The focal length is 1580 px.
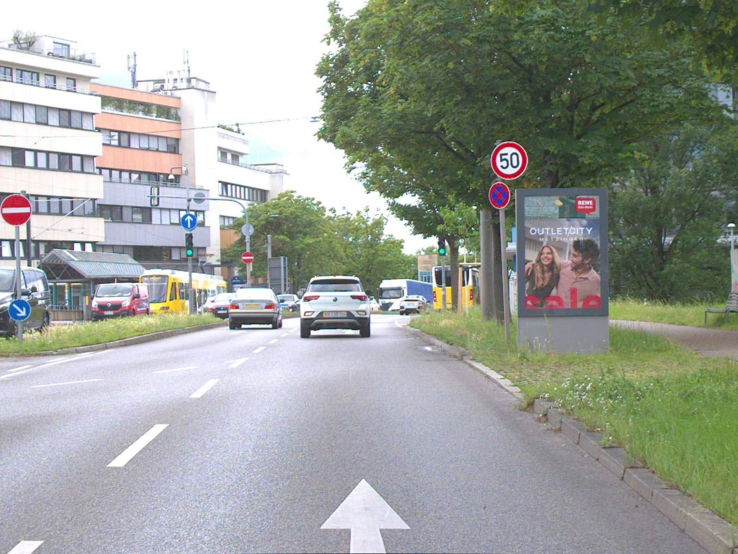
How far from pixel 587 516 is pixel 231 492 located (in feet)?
7.74

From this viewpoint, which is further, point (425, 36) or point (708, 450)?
point (425, 36)

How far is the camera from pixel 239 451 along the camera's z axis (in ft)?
40.4

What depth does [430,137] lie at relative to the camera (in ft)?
112

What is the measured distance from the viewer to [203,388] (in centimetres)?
1877

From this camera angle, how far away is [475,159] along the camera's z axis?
117 feet

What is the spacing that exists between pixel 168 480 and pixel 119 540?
2.33 meters

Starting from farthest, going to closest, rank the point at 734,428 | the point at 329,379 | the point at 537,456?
1. the point at 329,379
2. the point at 537,456
3. the point at 734,428

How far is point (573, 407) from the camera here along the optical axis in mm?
14203

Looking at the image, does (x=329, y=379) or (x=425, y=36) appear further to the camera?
(x=425, y=36)

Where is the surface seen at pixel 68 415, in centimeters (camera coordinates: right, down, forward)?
(-297, 135, 1560)

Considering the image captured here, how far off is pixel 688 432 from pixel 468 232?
1606 inches

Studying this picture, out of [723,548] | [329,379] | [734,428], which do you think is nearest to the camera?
[723,548]

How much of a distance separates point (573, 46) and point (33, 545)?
20.1 metres

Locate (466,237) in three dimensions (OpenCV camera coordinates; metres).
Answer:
(3.22, -1.30, 52.24)

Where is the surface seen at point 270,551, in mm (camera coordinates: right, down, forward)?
(-510, 1405, 8155)

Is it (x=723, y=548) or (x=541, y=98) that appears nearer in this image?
(x=723, y=548)

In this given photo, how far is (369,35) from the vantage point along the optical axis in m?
34.2

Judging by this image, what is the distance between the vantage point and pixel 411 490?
10.3 m

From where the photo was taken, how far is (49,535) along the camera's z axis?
853cm

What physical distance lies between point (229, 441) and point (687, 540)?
5.45 meters

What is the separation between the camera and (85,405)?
54.4 ft

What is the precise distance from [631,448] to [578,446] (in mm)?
1066
